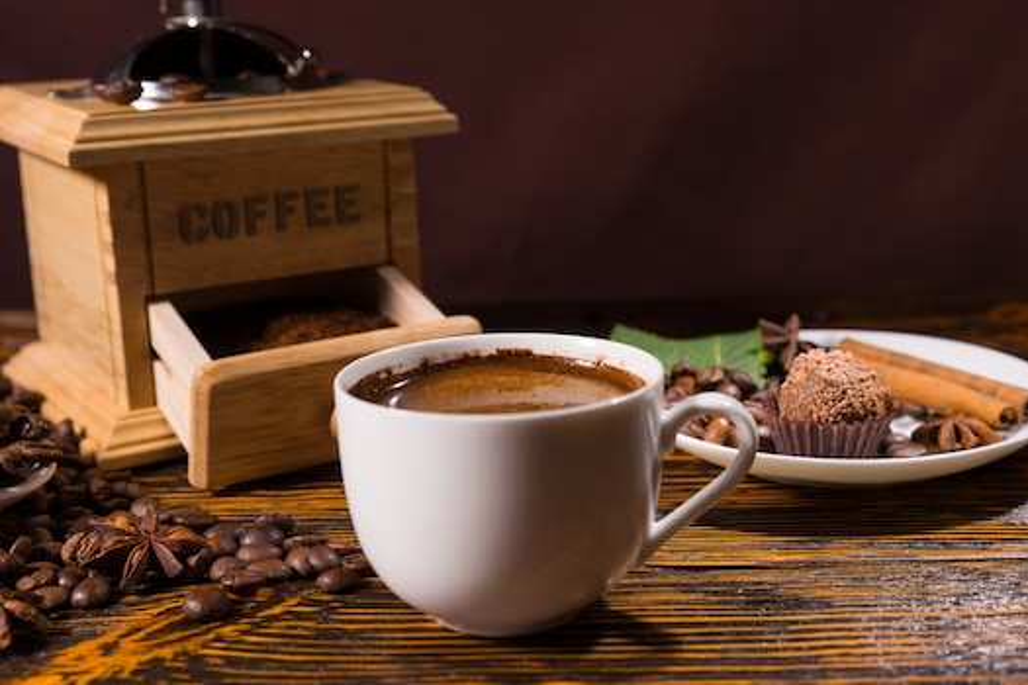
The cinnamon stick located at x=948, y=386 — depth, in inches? around 27 in
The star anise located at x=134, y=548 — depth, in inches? around 23 in
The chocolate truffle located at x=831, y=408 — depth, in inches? around 25 in
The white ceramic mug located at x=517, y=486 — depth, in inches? around 21 in
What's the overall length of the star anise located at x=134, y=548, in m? around 0.04 m
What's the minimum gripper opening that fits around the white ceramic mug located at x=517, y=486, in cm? around 7 cm
